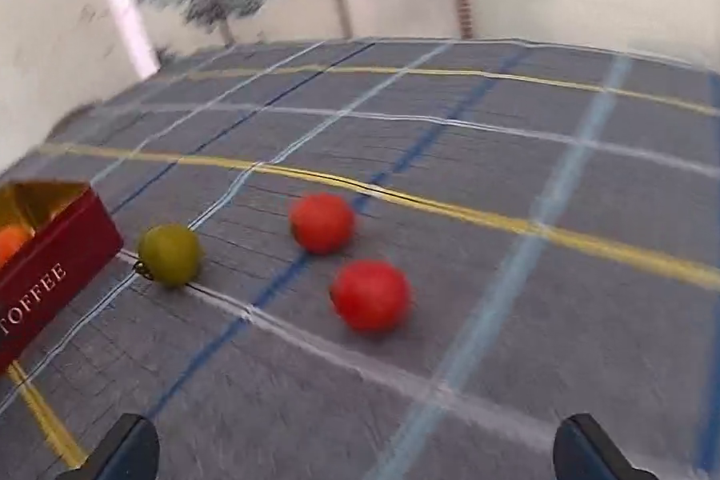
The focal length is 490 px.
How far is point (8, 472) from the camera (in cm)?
18.6
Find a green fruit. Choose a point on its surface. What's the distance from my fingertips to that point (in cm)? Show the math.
Where the fingertips would meet: pixel (359, 416), depth ≈ 12.9 cm
Green fruit: pixel (171, 254), depth ≈ 25.7 cm
Ahead = object depth - fingertip depth = 25.7 - 12.9 = 12.8 cm
Right of the fingertips ≈ -10.2 cm
Down from the fingertips ≈ -5.1 cm
Distance = √(ahead² + right² + down²) = √(12.8² + (-10.2)² + (-5.1)²) = 17.1 cm
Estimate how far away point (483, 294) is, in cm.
21.7
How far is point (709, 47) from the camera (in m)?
0.570
